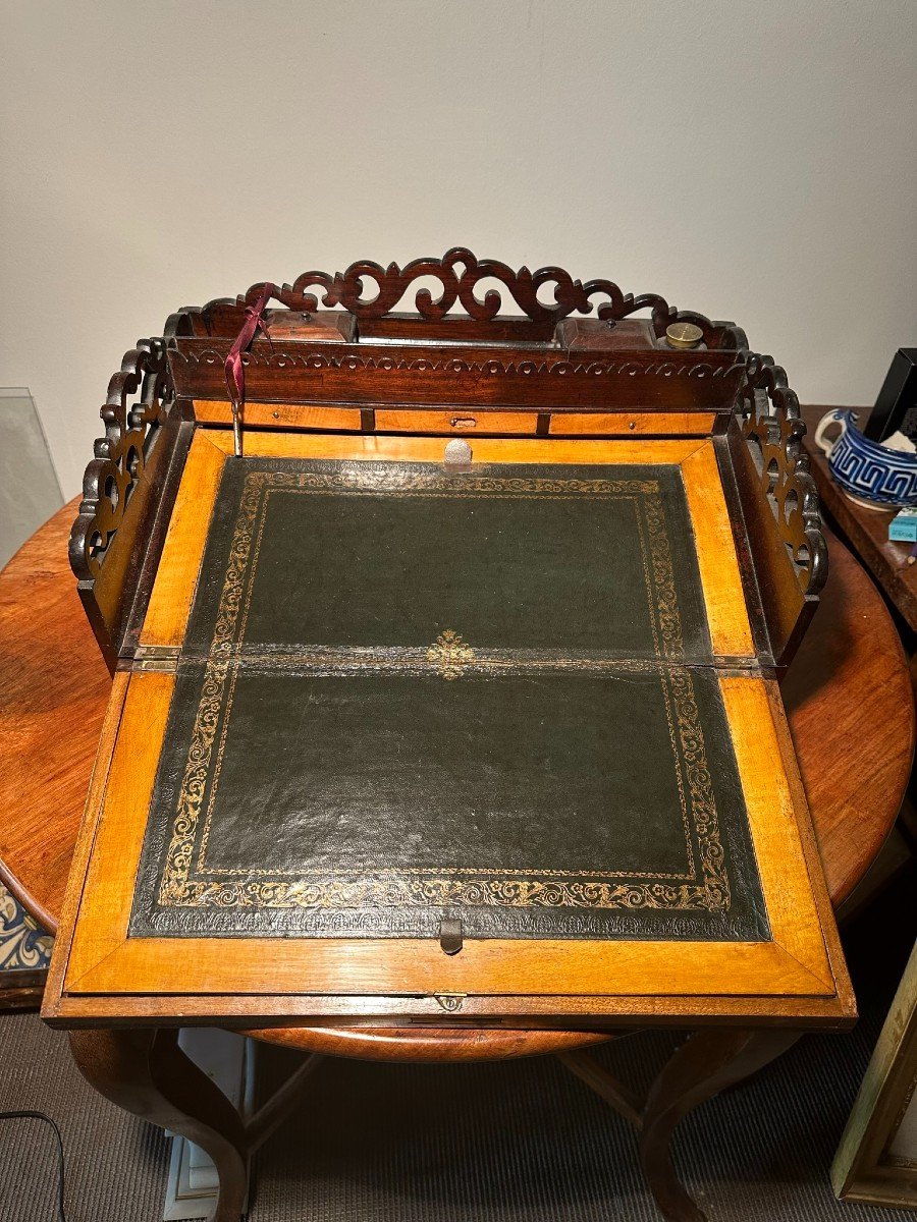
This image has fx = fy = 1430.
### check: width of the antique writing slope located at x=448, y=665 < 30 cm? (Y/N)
N.

